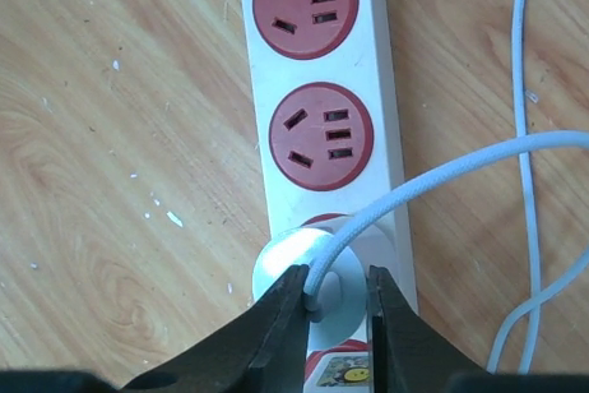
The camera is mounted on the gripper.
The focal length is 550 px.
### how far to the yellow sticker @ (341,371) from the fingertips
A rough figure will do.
4cm

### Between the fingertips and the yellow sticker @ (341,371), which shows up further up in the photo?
the fingertips

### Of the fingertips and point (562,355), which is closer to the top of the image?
the fingertips

